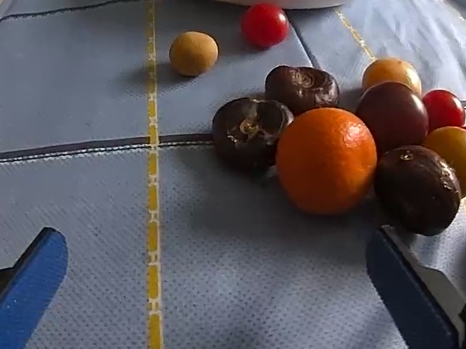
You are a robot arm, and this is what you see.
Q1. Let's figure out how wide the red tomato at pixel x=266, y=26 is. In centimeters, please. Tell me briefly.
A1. Close to 3.1 cm.

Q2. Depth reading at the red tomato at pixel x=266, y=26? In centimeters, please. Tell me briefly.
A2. It's roughly 23.5 cm from the lens.

